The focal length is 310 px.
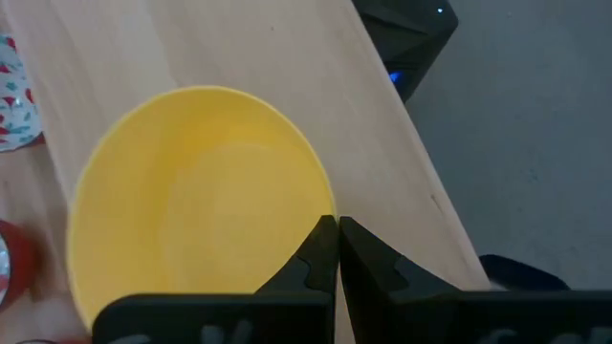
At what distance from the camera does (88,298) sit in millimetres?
119

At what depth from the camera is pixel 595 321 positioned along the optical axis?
0.036 metres

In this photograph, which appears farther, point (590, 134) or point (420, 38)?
point (590, 134)

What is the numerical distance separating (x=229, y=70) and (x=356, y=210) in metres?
0.108

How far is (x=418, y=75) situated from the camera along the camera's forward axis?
0.802m

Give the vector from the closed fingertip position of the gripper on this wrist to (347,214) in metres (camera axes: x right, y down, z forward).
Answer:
(0.011, 0.003, 0.056)

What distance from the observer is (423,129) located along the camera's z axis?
1.060 m

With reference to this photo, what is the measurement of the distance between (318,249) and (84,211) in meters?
0.110

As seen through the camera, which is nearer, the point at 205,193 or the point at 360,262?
the point at 360,262

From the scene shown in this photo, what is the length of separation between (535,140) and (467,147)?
0.726ft

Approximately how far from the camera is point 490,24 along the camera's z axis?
1073 mm

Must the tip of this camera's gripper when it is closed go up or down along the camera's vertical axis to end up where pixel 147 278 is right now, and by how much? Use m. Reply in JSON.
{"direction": "down", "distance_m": 0.030}

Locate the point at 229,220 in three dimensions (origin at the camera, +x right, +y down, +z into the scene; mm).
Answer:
(-39, 23, 154)

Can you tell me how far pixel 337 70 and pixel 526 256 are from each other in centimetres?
111.8

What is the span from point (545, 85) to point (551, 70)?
0.188 feet

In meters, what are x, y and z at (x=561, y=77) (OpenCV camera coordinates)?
(0.854, -0.323, 1.029)

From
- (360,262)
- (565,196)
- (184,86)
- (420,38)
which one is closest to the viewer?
(360,262)

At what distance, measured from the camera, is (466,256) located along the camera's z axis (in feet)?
0.518

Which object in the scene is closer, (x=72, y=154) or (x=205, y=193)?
(x=205, y=193)

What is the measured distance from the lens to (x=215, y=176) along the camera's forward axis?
154mm

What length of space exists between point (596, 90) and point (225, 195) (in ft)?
4.423

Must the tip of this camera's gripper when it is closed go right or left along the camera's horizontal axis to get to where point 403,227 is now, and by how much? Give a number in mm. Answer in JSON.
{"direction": "right", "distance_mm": 39}

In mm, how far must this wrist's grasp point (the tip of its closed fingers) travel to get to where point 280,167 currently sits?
51

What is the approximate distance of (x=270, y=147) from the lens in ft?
0.490

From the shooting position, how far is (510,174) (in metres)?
1.015

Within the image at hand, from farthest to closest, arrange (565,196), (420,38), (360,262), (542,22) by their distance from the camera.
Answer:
1. (542,22)
2. (565,196)
3. (420,38)
4. (360,262)

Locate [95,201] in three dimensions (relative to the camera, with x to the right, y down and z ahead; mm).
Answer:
(-92, 12, 133)
